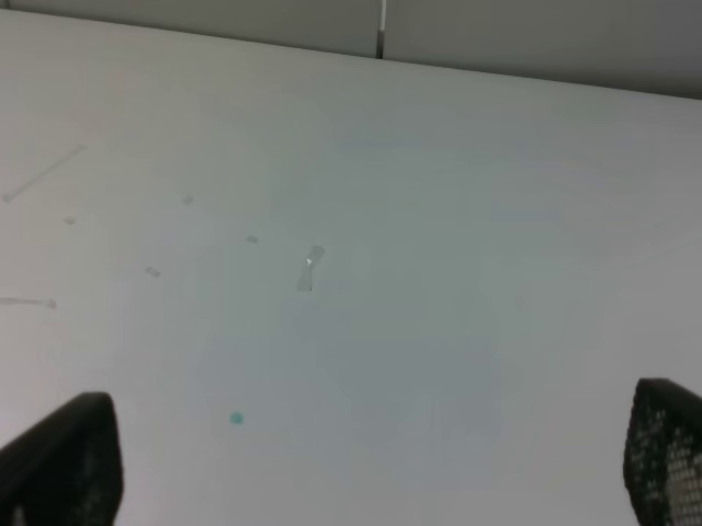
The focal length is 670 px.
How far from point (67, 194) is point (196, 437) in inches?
9.44

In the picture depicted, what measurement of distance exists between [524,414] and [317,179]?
25.2cm

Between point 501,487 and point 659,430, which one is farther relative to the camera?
point 501,487

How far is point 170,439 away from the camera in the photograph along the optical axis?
39.4 centimetres

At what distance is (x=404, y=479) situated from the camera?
1.258 feet

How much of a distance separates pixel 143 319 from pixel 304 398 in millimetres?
120

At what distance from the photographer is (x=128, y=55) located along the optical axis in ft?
2.145

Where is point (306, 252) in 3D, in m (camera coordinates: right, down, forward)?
(-0.035, -0.009, 0.496)

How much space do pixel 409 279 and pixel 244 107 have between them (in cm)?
24.4

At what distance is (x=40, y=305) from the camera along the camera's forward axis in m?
0.452

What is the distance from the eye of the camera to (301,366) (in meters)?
0.431

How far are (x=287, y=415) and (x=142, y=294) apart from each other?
13.6 cm

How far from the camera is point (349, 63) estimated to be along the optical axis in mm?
667

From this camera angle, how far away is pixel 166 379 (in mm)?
419

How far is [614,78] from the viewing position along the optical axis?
65.5 centimetres

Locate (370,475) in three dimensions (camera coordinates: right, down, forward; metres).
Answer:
(0.010, 0.121, 0.384)

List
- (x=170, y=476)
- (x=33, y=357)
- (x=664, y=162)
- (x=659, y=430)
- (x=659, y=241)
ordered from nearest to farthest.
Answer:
(x=659, y=430) → (x=170, y=476) → (x=33, y=357) → (x=659, y=241) → (x=664, y=162)

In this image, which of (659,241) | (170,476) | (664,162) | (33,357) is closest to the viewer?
(170,476)

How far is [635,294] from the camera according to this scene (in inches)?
18.99

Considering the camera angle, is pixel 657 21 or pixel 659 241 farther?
pixel 657 21

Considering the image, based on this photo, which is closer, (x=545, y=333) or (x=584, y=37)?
(x=545, y=333)

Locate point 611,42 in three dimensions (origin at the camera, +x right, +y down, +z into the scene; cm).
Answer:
(24.1, -20.8, 63.0)

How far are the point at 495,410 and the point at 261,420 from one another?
0.144 meters
